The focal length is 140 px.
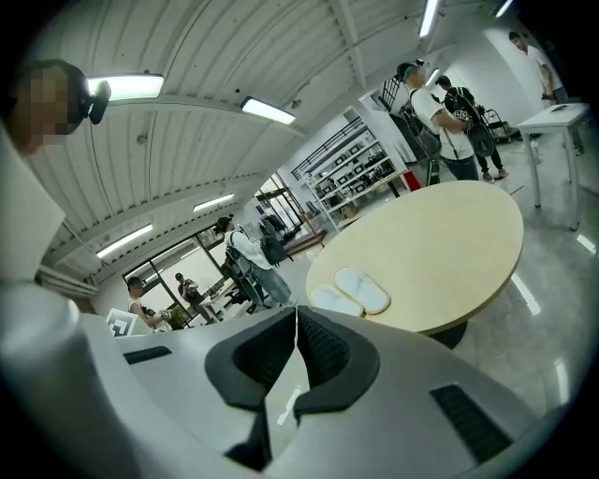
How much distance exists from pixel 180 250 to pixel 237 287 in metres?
3.143

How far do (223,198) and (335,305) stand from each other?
12.724 ft

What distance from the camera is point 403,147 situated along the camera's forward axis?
3.816m

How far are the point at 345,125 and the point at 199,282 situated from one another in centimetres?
1106.3

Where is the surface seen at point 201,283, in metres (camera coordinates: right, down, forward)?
(-3.034, 1.548, 3.993)

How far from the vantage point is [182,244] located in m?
3.950

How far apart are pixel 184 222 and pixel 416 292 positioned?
17.087 ft

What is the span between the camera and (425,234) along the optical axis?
0.407m

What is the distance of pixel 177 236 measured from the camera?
12.285 feet

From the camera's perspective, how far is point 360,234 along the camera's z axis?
808mm

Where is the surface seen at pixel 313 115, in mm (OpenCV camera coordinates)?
(472, -3115, 2994)

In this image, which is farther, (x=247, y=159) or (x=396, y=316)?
(x=247, y=159)

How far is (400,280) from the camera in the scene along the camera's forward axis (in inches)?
13.17

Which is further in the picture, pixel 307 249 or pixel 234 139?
pixel 307 249

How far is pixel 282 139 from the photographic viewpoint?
3408 mm

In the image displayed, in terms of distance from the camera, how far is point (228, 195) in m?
3.601

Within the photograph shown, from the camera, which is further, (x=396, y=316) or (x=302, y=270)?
(x=302, y=270)

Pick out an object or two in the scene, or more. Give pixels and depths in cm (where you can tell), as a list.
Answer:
- slippers (364,289): 37.7 cm
- table (449,239)
